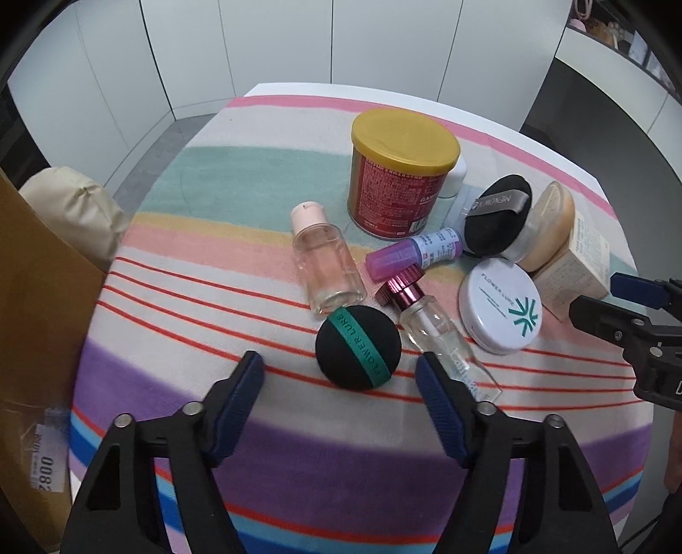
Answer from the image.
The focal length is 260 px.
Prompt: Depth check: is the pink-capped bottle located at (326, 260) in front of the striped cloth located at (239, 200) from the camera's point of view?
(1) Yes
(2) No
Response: 1

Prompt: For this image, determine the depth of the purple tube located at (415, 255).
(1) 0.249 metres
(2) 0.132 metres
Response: 2

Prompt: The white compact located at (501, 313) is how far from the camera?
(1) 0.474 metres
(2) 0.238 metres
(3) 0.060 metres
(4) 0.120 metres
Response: 4

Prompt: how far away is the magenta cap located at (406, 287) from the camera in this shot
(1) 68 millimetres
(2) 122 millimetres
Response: 2

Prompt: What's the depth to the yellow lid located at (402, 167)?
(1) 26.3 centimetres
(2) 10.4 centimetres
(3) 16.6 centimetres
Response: 2

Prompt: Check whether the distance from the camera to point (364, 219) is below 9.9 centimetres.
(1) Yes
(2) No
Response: 2

